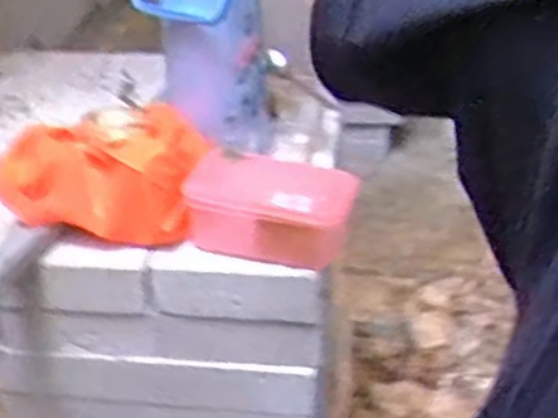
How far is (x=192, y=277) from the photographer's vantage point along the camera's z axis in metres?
0.989

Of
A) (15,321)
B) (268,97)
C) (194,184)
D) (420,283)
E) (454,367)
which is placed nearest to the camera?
(194,184)

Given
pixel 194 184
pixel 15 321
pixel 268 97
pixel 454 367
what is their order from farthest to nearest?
pixel 454 367, pixel 268 97, pixel 15 321, pixel 194 184

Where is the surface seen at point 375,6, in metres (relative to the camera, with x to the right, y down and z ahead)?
(0.029, -0.061, 0.267)

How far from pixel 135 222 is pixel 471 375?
116.9 cm

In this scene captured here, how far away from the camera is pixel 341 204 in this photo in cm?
97.3

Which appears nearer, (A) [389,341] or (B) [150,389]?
(B) [150,389]

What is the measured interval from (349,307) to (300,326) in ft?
3.631

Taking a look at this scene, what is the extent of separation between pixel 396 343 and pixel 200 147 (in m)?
1.147

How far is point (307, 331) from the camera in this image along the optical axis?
3.320ft

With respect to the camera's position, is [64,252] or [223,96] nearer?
[64,252]

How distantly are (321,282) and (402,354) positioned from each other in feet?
3.636

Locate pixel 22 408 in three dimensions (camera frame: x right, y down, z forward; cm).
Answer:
(-33.0, 25.6, 112.9)

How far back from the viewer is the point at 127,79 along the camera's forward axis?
1382 millimetres

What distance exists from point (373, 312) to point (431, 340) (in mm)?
153

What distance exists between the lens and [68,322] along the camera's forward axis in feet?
3.437

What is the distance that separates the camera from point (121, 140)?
100.4 cm

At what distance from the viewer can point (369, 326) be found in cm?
207.1

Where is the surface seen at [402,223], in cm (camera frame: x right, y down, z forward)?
(32.2, 3.8, 229.8)

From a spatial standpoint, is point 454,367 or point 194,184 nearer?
point 194,184

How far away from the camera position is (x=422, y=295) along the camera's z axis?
2.168 m

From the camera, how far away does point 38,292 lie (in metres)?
1.023

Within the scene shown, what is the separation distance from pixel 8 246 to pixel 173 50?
1.021 ft
